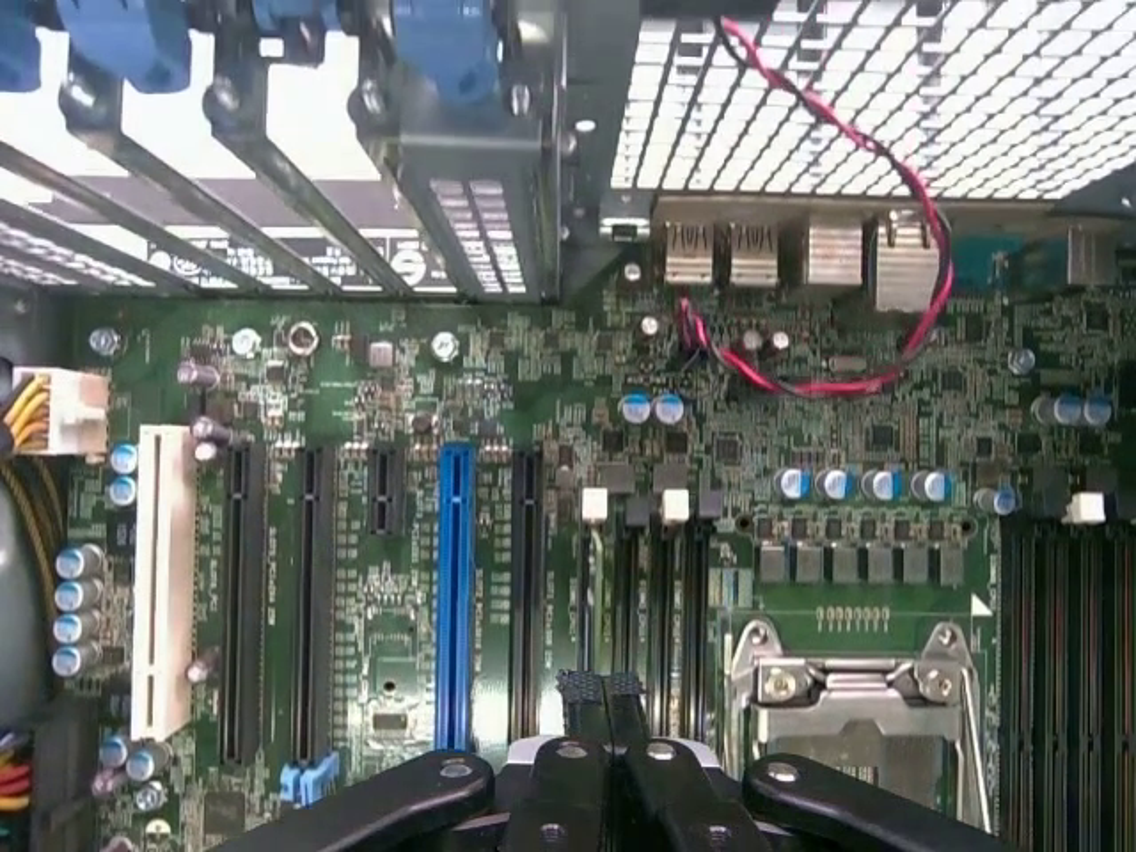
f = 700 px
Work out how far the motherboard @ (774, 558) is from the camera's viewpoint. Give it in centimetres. Maybe 19.9 centimetres.
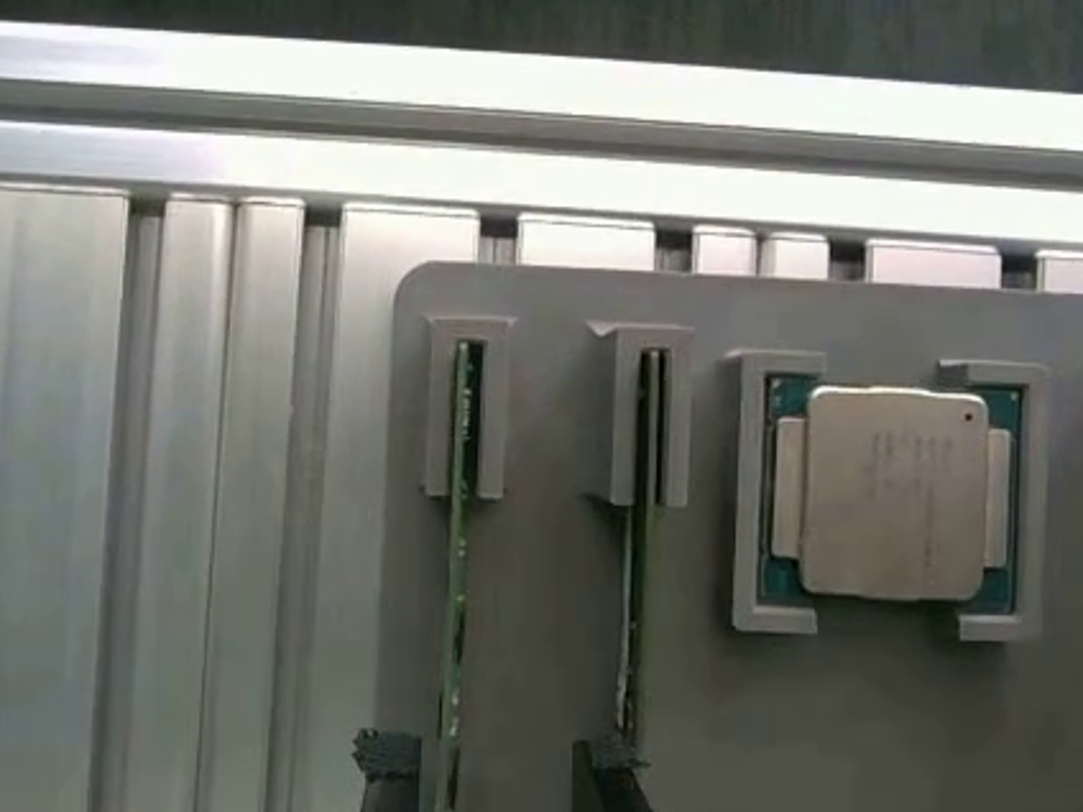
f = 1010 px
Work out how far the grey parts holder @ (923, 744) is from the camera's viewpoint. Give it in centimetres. Maybe 21.7 centimetres.
